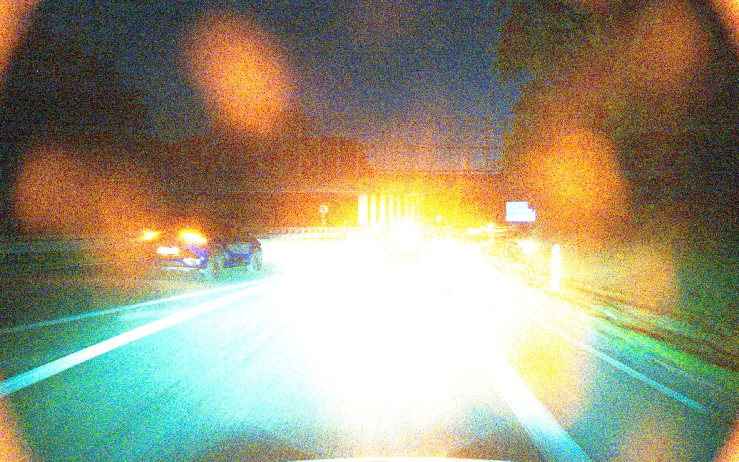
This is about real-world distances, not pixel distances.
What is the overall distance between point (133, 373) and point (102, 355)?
42.5 inches

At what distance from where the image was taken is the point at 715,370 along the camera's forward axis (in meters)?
6.67

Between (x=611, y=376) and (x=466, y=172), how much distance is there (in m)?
60.7

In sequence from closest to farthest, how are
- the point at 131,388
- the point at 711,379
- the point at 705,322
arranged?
1. the point at 131,388
2. the point at 711,379
3. the point at 705,322

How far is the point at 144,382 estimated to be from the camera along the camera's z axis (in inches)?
235

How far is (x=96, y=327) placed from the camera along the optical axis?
9.03 m

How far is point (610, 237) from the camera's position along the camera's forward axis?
967 inches

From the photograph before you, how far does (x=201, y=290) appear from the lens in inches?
565

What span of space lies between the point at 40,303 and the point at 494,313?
856cm

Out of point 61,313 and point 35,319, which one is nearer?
point 35,319

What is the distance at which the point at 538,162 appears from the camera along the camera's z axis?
76.7 feet

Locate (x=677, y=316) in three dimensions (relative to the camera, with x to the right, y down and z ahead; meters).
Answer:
(5.86, 1.65, 12.07)

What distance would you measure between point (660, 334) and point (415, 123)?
5833 cm

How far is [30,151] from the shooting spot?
1613 inches

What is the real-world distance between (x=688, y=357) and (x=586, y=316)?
10.2 feet

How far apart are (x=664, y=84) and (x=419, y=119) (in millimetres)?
49395

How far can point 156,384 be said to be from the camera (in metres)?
5.99

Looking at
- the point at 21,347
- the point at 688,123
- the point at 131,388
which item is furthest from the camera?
the point at 688,123

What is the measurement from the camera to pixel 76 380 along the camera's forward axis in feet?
19.5

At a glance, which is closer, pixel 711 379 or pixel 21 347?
pixel 711 379

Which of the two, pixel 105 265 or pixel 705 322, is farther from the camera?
pixel 105 265

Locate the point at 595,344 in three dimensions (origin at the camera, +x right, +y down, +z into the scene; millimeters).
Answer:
(3196, 1626, 9036)

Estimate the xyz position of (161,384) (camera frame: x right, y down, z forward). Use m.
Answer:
(-2.06, 1.44, 5.98)
